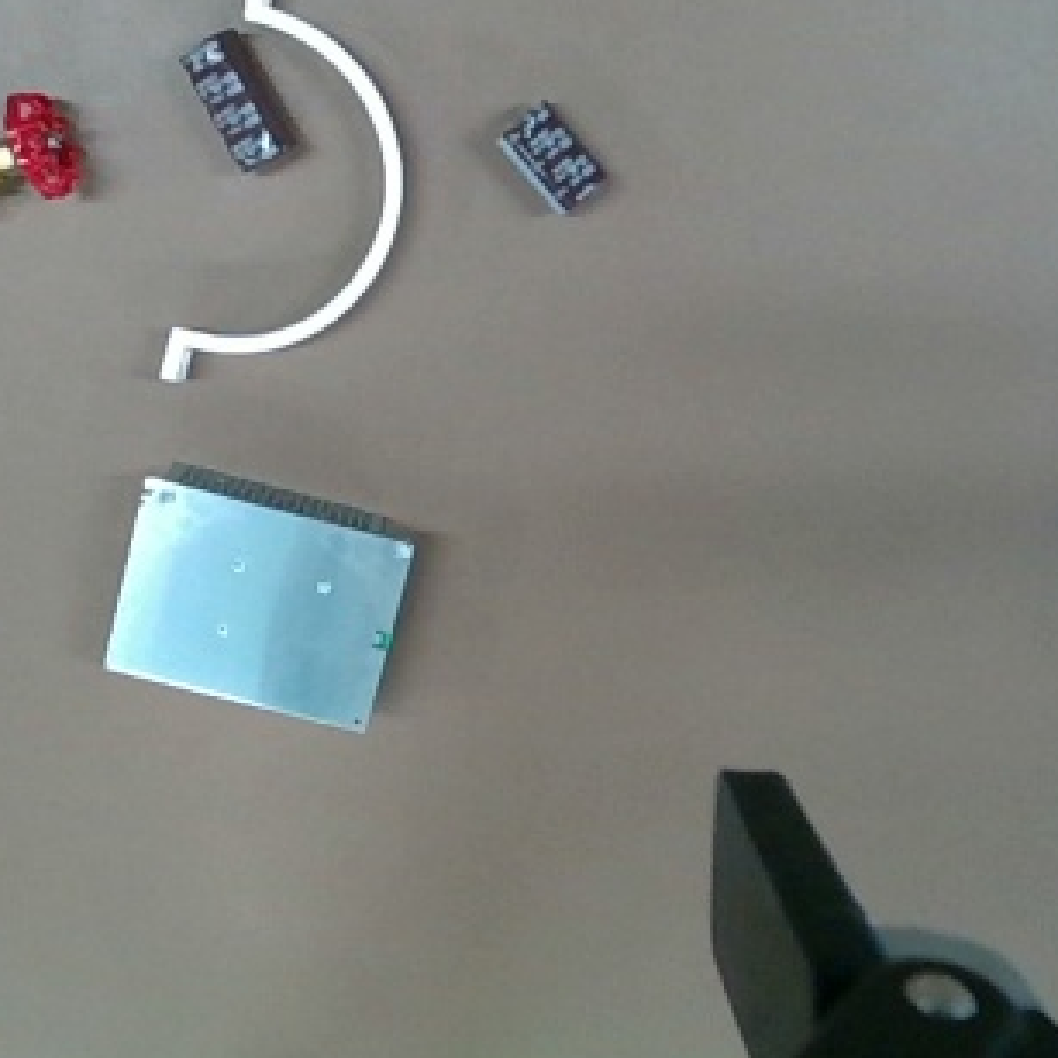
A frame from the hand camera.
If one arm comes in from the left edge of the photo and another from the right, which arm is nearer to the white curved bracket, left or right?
left

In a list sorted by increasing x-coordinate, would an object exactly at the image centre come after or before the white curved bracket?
after

